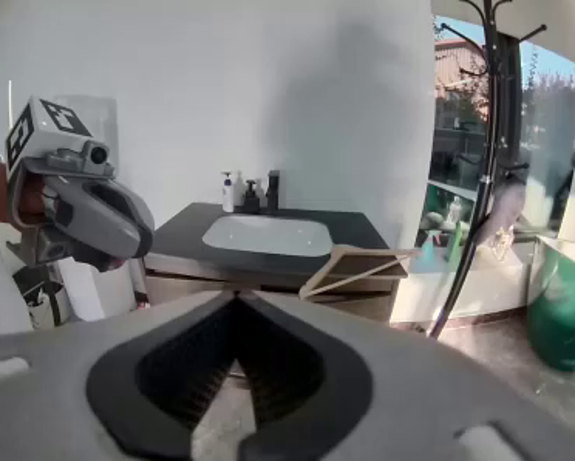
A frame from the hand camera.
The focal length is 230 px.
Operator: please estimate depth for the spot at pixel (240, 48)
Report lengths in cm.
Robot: 74.7 cm
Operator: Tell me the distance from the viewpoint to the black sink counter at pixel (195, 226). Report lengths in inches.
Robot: 32.7 in
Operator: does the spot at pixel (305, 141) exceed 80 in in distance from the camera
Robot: no
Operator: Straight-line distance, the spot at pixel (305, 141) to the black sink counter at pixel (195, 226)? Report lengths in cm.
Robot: 55.7 cm
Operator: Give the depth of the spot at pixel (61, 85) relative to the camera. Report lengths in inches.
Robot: 29.6 in
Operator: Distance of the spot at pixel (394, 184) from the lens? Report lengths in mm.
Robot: 997 mm
